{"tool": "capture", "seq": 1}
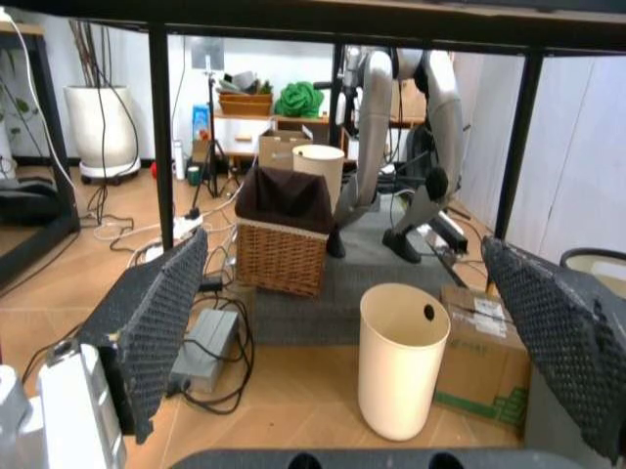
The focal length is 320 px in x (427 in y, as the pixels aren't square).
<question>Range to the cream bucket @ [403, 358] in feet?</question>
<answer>About 2.4 ft</answer>
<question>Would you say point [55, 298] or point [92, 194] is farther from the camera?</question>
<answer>Point [92, 194]</answer>
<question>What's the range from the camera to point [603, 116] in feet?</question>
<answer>About 4.2 ft</answer>
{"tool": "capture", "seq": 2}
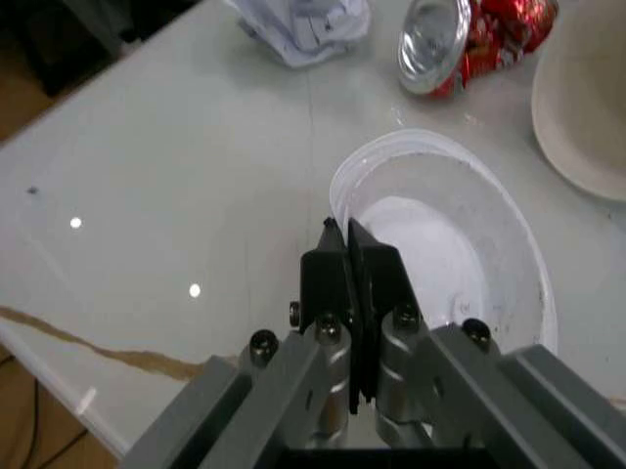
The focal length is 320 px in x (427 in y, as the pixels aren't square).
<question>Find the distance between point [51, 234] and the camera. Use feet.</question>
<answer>About 0.5 ft</answer>
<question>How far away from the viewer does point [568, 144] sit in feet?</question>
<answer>About 0.6 ft</answer>
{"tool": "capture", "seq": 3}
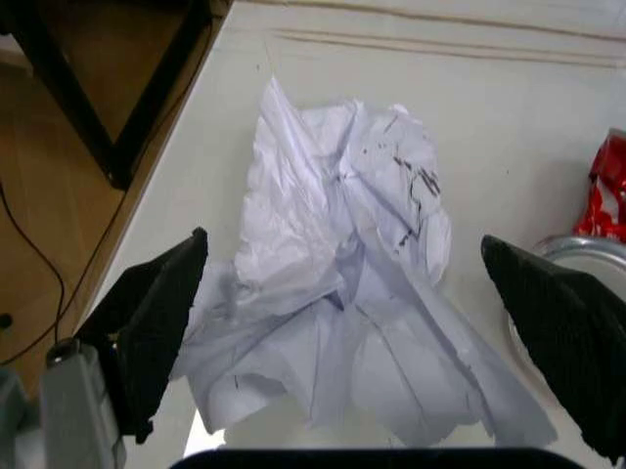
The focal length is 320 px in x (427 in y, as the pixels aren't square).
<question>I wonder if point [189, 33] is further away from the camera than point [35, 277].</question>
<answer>Yes</answer>
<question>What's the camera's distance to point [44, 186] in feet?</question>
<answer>About 3.6 ft</answer>
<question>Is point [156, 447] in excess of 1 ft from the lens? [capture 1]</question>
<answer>Yes</answer>
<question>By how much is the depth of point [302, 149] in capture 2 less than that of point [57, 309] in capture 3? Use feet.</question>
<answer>2.5 ft</answer>
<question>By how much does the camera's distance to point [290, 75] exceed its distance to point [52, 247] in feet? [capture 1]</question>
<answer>About 3.5 ft</answer>
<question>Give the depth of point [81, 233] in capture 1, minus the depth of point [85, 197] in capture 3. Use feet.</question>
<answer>1.9 ft</answer>
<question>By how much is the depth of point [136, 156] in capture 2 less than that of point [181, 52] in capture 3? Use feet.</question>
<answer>3.7 ft</answer>
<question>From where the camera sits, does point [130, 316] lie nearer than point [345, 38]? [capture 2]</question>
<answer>Yes</answer>
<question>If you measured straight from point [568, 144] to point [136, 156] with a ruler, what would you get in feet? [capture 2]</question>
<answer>About 0.9 ft</answer>
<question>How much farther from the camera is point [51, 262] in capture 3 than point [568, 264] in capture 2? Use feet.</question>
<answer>2.8 ft</answer>
